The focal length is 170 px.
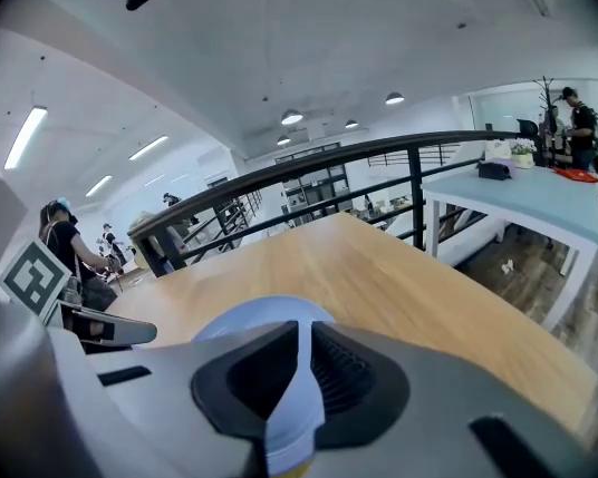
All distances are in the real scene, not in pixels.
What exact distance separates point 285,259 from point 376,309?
11.18 inches

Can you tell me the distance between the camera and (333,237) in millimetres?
486

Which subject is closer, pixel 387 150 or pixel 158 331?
pixel 158 331

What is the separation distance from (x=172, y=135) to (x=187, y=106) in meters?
3.279

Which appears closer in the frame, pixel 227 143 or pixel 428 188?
pixel 428 188

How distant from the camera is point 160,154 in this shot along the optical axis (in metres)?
3.773

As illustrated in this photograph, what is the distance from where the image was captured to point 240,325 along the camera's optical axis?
0.830 ft

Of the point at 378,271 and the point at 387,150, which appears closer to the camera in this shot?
the point at 378,271

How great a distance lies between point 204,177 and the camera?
4403mm

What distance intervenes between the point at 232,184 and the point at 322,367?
71.1 cm

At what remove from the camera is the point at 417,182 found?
0.797 metres

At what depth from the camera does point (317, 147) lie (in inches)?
238.09

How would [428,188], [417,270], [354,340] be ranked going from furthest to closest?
[428,188], [417,270], [354,340]

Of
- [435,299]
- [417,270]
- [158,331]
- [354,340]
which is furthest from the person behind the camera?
[158,331]

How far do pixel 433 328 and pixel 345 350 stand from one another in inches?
7.33

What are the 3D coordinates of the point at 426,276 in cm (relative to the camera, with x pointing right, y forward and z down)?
(21.6, 23.9, 6.5)

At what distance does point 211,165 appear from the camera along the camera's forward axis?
4381mm

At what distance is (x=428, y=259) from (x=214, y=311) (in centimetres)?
45.8

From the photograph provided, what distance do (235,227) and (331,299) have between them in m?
2.643

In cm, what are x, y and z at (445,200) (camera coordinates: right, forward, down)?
(64.5, 58.5, -17.4)

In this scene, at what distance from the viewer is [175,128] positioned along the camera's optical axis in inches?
136.54

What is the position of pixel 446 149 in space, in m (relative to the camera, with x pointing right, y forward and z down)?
(4.068, 3.373, -2.493)

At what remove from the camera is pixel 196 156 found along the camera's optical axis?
163.32 inches
